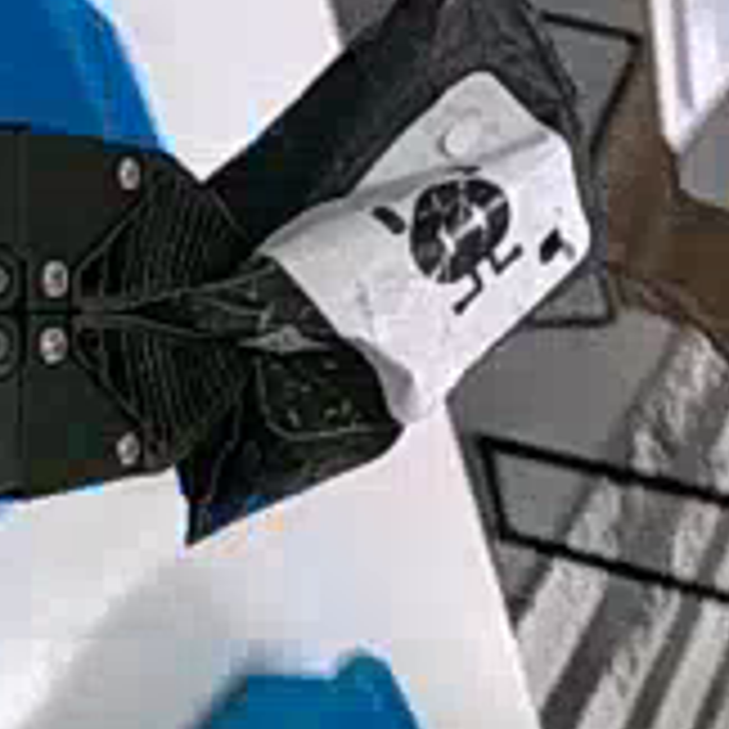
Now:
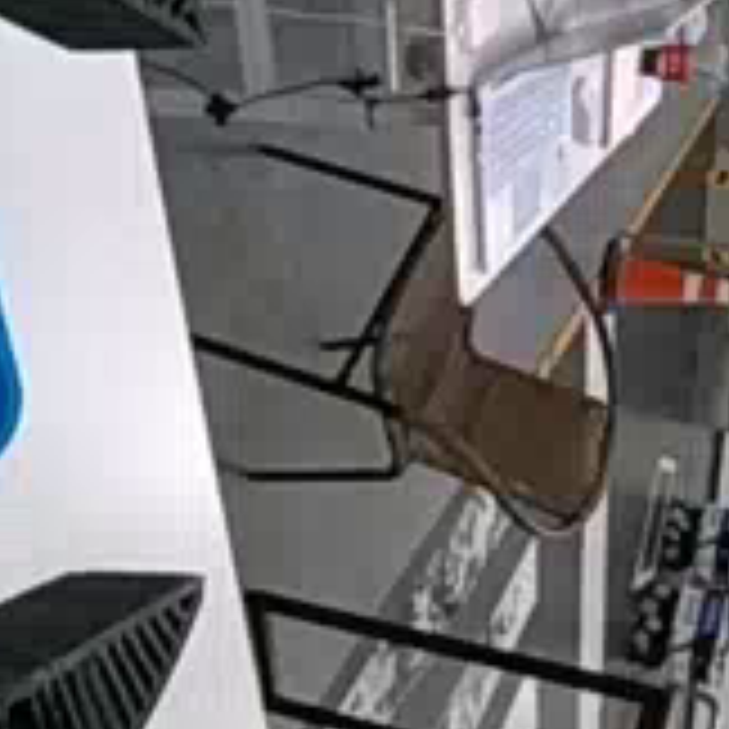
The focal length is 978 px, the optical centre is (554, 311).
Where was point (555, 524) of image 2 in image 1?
out of view
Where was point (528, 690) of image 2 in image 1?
out of view
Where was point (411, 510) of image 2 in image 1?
[627, 354]
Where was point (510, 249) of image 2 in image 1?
[717, 81]
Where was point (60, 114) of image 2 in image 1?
out of view
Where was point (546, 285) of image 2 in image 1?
out of view
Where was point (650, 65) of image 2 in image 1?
out of view
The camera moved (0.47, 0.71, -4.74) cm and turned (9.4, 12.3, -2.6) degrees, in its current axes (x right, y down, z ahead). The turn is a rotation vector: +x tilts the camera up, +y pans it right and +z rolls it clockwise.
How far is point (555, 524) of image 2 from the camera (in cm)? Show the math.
Same point in image 1: out of view, so can't triangulate
Estimated depth ~ 188.3 cm
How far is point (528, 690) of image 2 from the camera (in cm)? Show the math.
Same point in image 1: out of view, so can't triangulate
Estimated depth ~ 480.5 cm
